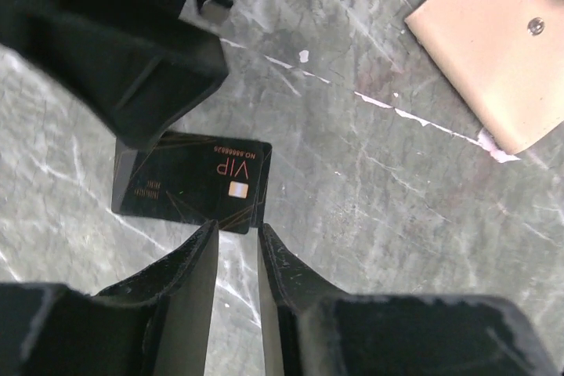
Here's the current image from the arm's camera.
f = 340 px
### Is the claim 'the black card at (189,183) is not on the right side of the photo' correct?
yes

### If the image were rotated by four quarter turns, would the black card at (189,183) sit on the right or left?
left

